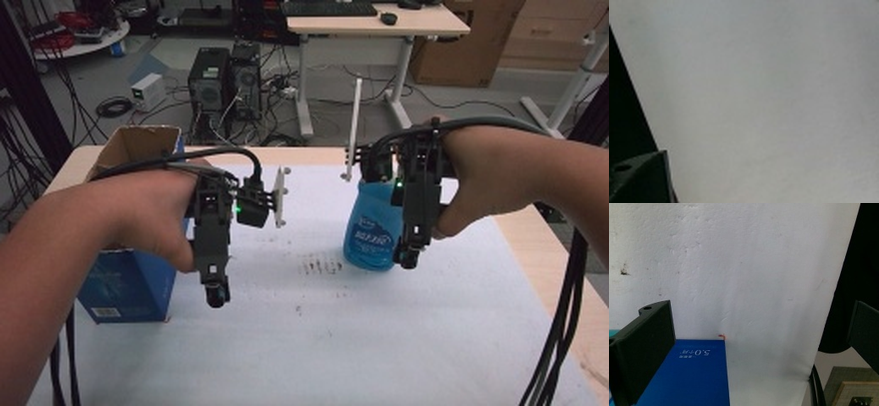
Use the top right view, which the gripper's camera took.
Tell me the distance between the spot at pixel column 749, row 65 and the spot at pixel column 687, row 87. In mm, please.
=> 49 mm
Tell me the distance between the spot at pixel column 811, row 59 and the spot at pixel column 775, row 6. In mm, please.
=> 42 mm
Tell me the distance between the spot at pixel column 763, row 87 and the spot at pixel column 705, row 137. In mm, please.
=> 60 mm
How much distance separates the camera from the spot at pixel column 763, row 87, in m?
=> 0.279 m
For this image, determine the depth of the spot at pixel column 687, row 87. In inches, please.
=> 11.5 in
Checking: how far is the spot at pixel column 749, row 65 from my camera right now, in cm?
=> 27.7 cm
